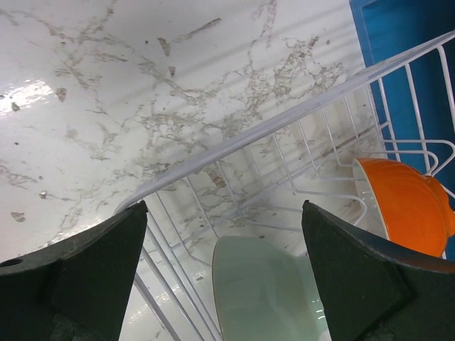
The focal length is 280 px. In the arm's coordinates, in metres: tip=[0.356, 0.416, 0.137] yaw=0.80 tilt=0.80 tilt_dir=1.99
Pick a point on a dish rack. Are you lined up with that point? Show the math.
Dish rack: pixel (245, 187)
Spot straight below the gripper: (179, 178)
Offset right in the picture ~ 0.068 m
Offset up in the picture ~ -0.015 m
Picture right, in the arm's axes = (cos(yaw), sin(yaw)) = (cos(0.80), sin(0.80)) = (0.697, 0.717)
Picture up, in the arm's axes = (-sin(yaw), cos(yaw)) = (-0.717, 0.697)
Move = offset right * picture right + offset up * picture up = 0.068 * (0.697, 0.717) + (-0.015) * (-0.717, 0.697) = (0.058, 0.038) m
New position = tip + move = (0.356, 0.416) + (0.058, 0.038) = (0.414, 0.454) m
Distance to move = sqrt(0.058**2 + 0.038**2) = 0.069 m
Lined up (within 0.02 m)? 0.069 >= 0.02, so no
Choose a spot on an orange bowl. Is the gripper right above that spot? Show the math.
Orange bowl: pixel (409, 202)
Spot straight below the gripper: (179, 178)
Offset right in the picture ~ 0.162 m
Offset up in the picture ~ -0.014 m
Picture right, in the arm's axes = (cos(yaw), sin(yaw)) = (cos(0.80), sin(0.80)) = (0.697, 0.717)
Picture up, in the arm's axes = (-sin(yaw), cos(yaw)) = (-0.717, 0.697)
Move = offset right * picture right + offset up * picture up = 0.162 * (0.697, 0.717) + (-0.014) * (-0.717, 0.697) = (0.123, 0.106) m
New position = tip + move = (0.356, 0.416) + (0.123, 0.106) = (0.479, 0.522) m
Distance to move = sqrt(0.123**2 + 0.106**2) = 0.162 m
Lined up (within 0.02 m)? 0.162 >= 0.02, so no
